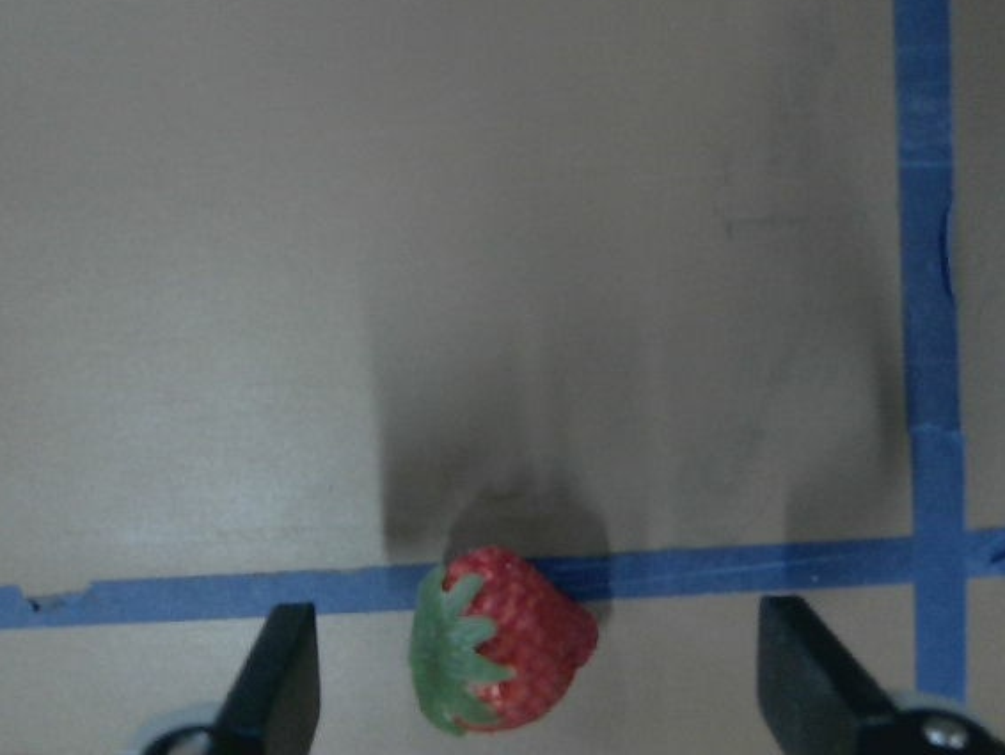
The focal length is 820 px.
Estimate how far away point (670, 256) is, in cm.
15.6
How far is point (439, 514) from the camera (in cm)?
16.7
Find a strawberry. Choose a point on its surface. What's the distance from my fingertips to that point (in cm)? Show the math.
Where the fingertips would meet: at (533, 628), depth: about 16.0 cm
Strawberry: at (498, 640), depth: about 14.2 cm
Forward = object depth - fingertip depth = 14.2 - 16.0 = -1.8 cm
Right of the fingertips: about -0.8 cm
Down from the fingertips: about -0.5 cm
Straight-line distance = sqrt(forward^2 + right^2 + down^2) = sqrt((-1.8)^2 + (-0.8)^2 + (-0.5)^2) = 2.0 cm
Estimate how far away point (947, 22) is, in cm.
14.7
